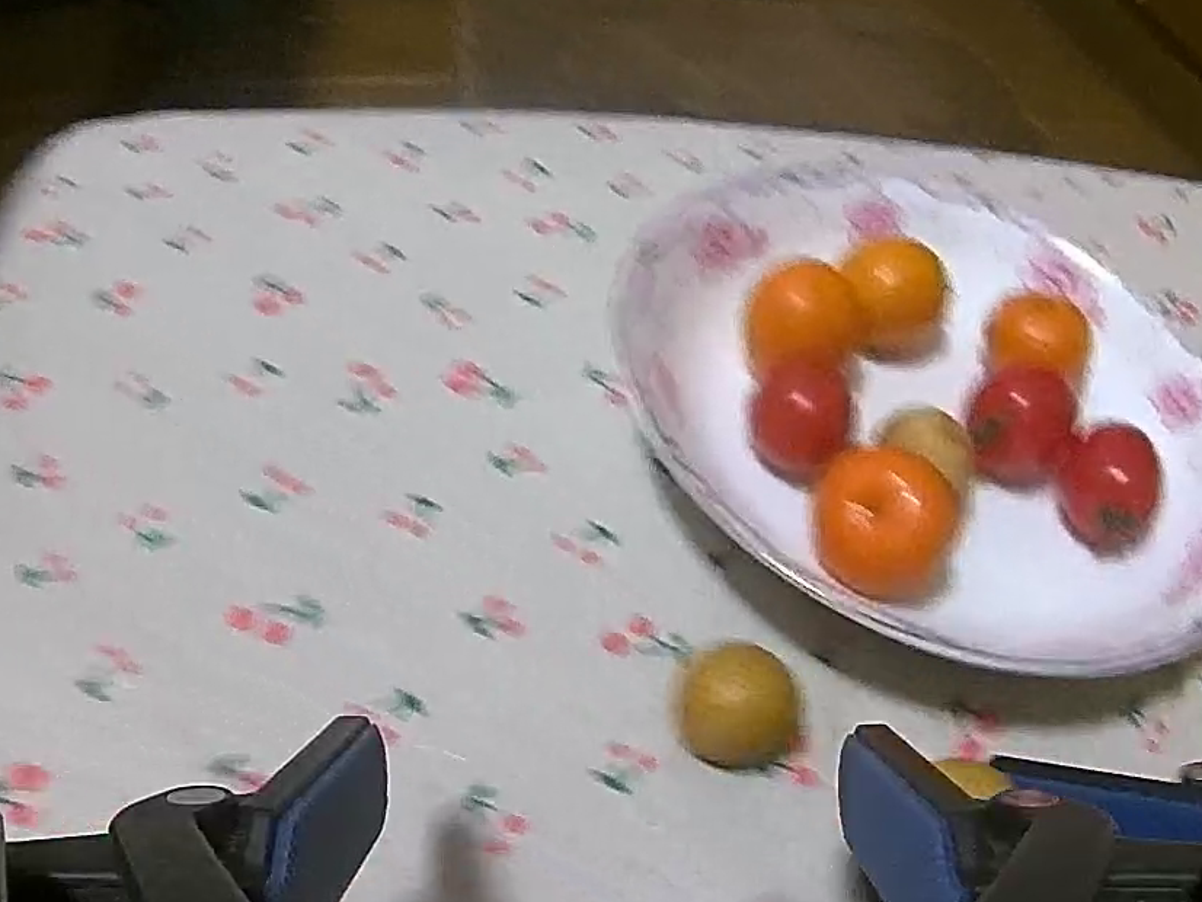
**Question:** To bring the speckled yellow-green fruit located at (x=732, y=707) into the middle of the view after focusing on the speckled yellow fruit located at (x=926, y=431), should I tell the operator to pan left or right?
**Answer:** left

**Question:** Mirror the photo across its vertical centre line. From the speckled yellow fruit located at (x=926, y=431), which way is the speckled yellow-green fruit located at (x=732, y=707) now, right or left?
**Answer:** right

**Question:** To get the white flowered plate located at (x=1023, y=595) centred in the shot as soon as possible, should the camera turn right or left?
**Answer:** right

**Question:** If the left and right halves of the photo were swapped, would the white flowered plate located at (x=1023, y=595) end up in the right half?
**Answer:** no

